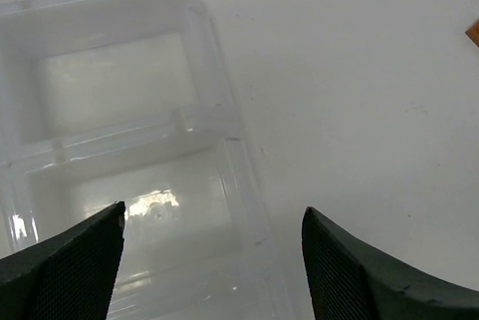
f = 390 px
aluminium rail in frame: no
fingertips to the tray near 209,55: 23.4 cm
